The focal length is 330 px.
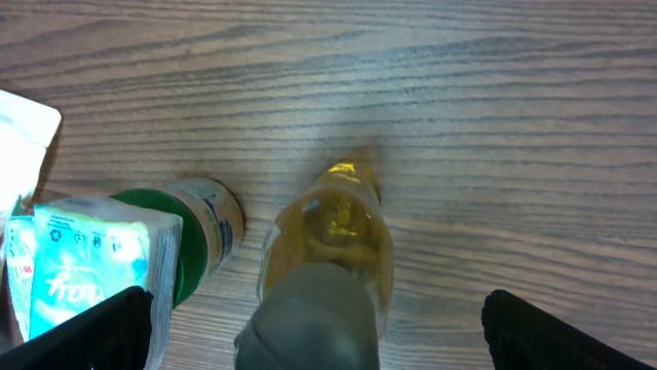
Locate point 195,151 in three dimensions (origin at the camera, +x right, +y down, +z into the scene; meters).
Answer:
(-0.092, -0.022, 0.234)

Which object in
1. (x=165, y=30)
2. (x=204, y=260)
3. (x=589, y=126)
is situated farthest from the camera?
(x=165, y=30)

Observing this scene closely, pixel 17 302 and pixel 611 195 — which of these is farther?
pixel 17 302

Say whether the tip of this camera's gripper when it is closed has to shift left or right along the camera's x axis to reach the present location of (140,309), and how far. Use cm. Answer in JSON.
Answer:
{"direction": "left", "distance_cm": 5.1}

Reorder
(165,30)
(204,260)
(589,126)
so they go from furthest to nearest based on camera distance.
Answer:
(165,30)
(589,126)
(204,260)

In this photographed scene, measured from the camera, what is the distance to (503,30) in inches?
7.96

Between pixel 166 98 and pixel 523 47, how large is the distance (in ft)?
0.771

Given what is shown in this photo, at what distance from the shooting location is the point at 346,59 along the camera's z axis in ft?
0.704

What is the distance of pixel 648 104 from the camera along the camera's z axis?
199 mm

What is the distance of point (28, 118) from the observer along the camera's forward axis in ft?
0.771

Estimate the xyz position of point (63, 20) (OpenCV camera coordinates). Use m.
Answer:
(-0.185, -0.115, 0.232)

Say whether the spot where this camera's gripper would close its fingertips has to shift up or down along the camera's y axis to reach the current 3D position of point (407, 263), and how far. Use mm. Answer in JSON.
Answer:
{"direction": "down", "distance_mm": 20}

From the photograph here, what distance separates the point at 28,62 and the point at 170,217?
0.203 m

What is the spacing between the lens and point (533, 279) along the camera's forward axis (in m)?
0.220

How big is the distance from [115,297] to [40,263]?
0.077 m

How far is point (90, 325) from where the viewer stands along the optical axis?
7.1 centimetres

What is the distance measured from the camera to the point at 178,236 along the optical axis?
0.147 m

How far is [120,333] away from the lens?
82 mm

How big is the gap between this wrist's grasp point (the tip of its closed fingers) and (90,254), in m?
0.097

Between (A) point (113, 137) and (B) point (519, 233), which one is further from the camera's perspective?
(A) point (113, 137)

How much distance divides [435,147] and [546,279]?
0.378 feet

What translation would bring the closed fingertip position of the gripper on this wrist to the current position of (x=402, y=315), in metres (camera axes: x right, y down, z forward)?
(0.055, 0.058, 0.138)

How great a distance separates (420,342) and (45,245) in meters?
0.224

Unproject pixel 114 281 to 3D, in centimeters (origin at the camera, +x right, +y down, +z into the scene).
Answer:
(-8.2, 3.8, 12.8)

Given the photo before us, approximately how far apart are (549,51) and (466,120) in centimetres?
6.3

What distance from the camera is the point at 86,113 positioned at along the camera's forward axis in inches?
9.43

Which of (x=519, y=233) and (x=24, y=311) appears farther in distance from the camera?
(x=24, y=311)
